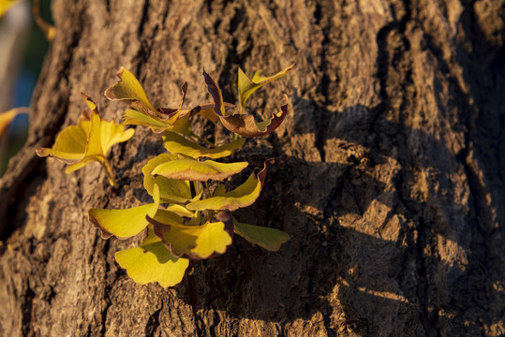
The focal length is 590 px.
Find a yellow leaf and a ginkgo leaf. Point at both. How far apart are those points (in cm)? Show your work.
Yellow leaf: at (87, 141), depth ≈ 38.1 cm
Ginkgo leaf: at (198, 169), depth ≈ 33.6 cm
Difference across the image ≈ 7.7 cm
Depth difference = 38.1 - 33.6 = 4.5 cm
Distance = sqrt(difference across the image^2 + depth difference^2) = sqrt(7.7^2 + 4.5^2) = 8.9 cm
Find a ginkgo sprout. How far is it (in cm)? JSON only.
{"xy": [176, 179], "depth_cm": 35.6}
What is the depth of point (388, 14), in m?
0.515
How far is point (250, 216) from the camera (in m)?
0.406
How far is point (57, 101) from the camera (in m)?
0.534
